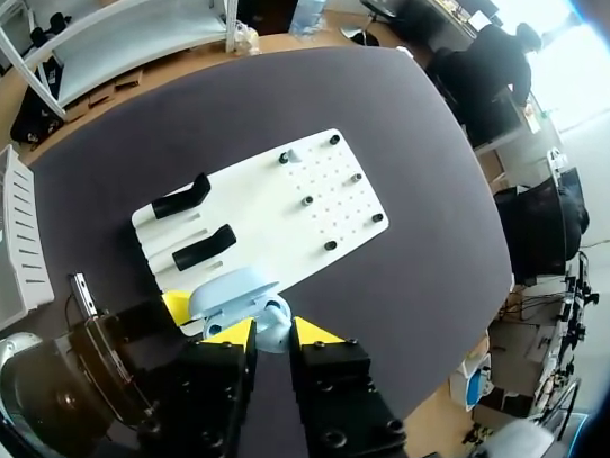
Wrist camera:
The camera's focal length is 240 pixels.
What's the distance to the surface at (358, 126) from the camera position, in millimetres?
344
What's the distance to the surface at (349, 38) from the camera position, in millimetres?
1474
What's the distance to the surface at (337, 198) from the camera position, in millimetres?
303
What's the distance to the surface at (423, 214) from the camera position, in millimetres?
355
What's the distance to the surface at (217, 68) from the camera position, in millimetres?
293
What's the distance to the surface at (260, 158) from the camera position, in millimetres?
281
